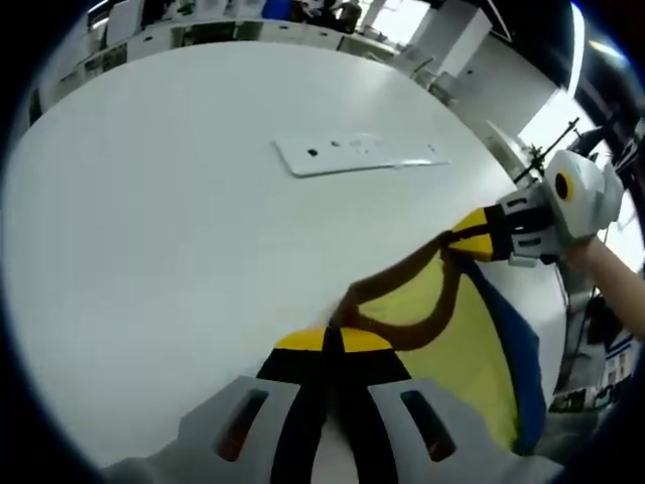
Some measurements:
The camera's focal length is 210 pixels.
the point at (442, 358) to the point at (347, 133) straight line (cm) ... 26.0
shallower of the point at (347, 133) and the point at (196, 372) ... point at (196, 372)
the point at (485, 382) to the point at (356, 84) straight line (cm) ... 54.0
